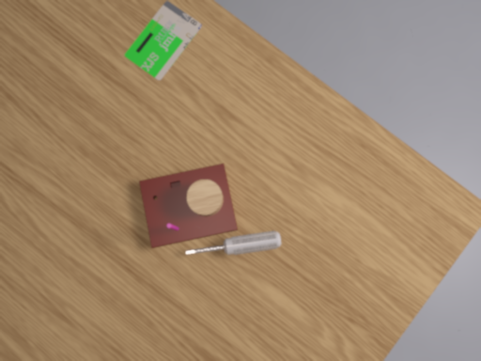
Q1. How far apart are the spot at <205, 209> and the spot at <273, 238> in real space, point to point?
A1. approx. 0.08 metres

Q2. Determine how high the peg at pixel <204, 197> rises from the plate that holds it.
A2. approx. 0.03 metres

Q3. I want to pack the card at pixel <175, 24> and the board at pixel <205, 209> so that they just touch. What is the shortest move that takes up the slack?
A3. approx. 0.12 metres

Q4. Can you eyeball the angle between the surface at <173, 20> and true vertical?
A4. approx. 90 degrees

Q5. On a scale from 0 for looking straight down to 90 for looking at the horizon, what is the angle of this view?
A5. approx. 8 degrees

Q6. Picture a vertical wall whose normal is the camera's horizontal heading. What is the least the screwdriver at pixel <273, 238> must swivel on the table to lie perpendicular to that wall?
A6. approx. 83 degrees

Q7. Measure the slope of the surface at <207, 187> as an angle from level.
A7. approx. 0 degrees

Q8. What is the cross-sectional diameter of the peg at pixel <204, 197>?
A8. approx. 0.04 metres

